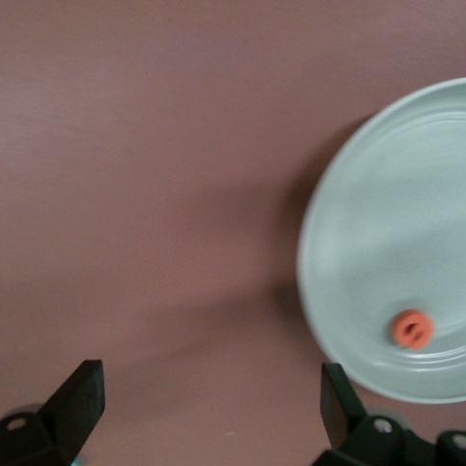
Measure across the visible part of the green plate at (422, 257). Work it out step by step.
True size ≈ 19.4 cm
Edge pixels: (422, 89), (422, 403)
Apparent size = 403 - 89 = 314 px
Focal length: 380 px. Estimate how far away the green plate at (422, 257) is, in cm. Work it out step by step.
Distance = focal length × true size / apparent size = 380 × 19.4 / 314 = 23.5 cm
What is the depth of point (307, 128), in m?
0.22
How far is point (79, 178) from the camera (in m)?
0.22
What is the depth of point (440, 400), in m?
0.24
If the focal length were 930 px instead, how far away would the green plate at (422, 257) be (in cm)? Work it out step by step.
Distance = focal length × true size / apparent size = 930 × 19.4 / 314 = 57.5 cm
